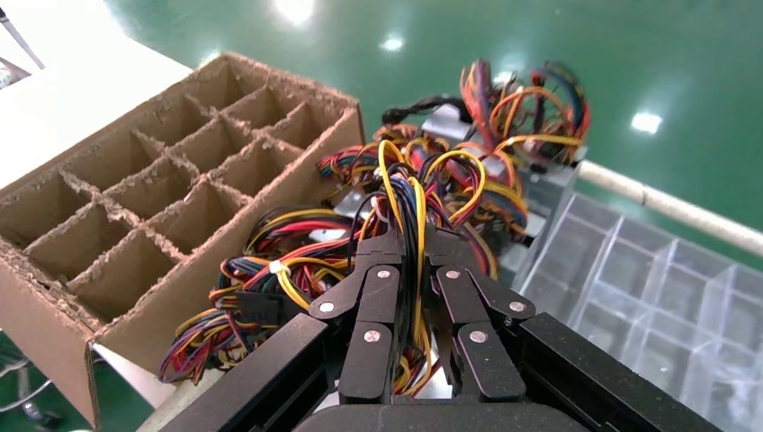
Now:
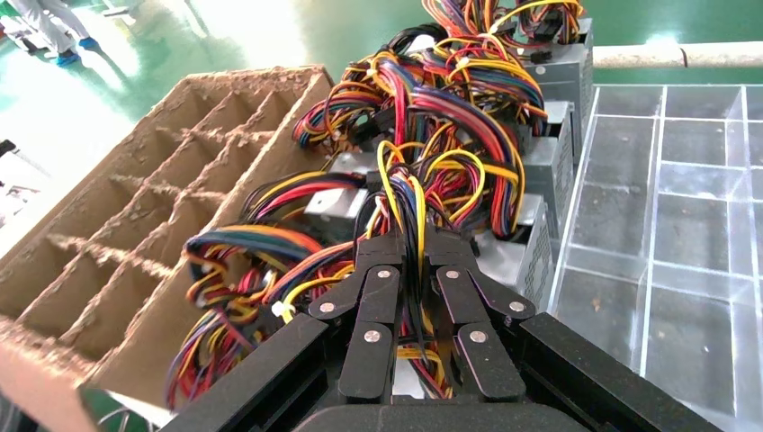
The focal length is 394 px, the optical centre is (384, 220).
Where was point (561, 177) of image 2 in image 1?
[520, 275]
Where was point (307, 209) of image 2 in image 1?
[312, 236]
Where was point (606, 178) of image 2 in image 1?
[554, 272]
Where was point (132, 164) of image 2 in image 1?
[154, 122]
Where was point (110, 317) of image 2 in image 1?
[112, 273]
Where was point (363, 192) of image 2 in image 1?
hidden
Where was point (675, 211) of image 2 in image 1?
[594, 319]
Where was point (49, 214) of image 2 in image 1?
[66, 152]
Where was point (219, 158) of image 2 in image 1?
[242, 154]
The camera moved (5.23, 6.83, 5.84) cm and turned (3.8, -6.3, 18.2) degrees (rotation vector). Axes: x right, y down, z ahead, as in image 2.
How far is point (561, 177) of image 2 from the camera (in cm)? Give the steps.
In image 1: (520, 275)
Lens distortion: small
With the camera's turn undone = (520, 275) rotated by (-3.8, 6.3, -18.2) degrees = (587, 250)
Disparity in y = 250 - 177 = 73 px
Pixels from centre = 250 - 220 = 30 px
Depth = (focal length × move down - pixels from centre × move ahead) / disparity = (394 × 6.83 - 30 × 5.84) / 73 = (2691.02 - 175.2) / 73 = 2515.82 / 73 = 34.5 cm
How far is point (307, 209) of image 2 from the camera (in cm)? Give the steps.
In image 1: (312, 236)
Lens distortion: small
With the camera's turn undone = (312, 236) rotated by (-3.8, 6.3, -18.2) degrees = (368, 276)
Disparity in y = 276 - 209 = 67 px
Pixels from centre = 276 - 220 = 56 px
Depth = (focal length × move down - pixels from centre × move ahead) / disparity = (394 × 6.83 - 56 × 5.84) / 67 = (2691.02 - 327.04) / 67 = 2363.98 / 67 = 35.3 cm
